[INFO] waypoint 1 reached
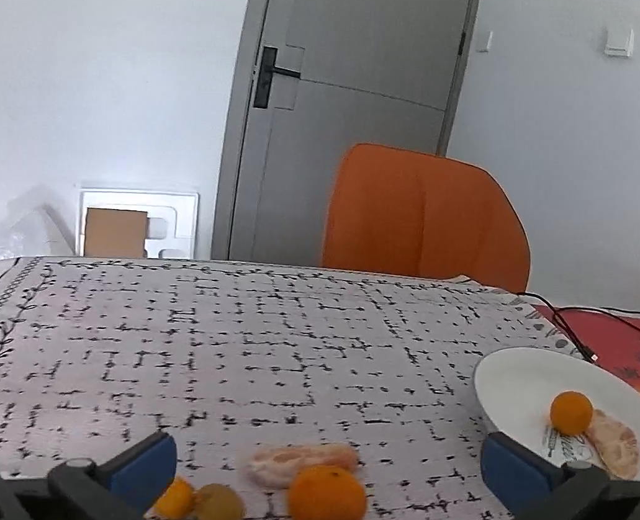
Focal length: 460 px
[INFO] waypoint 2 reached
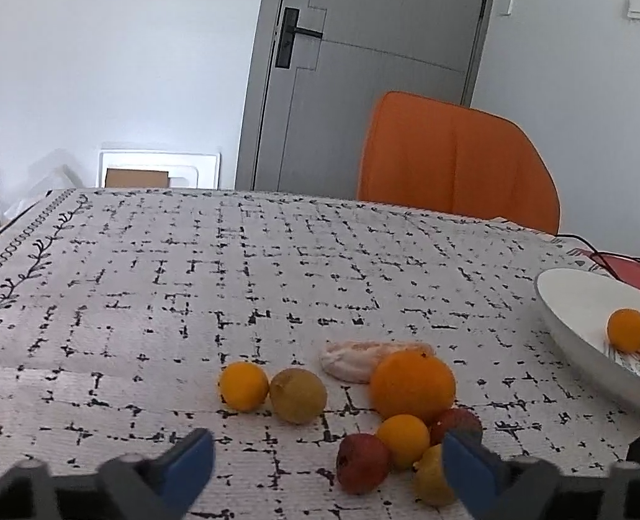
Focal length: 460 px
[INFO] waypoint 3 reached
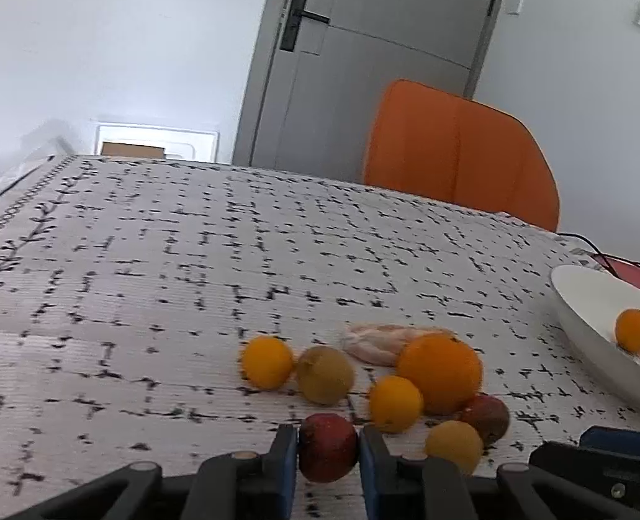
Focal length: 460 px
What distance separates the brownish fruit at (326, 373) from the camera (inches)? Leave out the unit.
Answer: 7.7
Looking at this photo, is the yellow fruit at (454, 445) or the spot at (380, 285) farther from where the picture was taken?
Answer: spot at (380, 285)
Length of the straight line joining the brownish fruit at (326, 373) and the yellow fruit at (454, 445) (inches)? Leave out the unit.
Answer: 2.5
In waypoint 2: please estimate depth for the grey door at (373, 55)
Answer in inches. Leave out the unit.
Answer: 64.1
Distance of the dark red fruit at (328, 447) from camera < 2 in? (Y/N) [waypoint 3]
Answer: N
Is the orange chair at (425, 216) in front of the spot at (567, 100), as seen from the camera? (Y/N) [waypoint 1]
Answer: Y
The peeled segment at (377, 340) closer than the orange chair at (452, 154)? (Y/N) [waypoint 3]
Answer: Y
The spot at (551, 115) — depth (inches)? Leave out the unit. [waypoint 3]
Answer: 51.2
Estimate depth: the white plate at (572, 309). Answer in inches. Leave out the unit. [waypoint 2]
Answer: 13.9
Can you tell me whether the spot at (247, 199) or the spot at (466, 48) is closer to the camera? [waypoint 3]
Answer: spot at (247, 199)
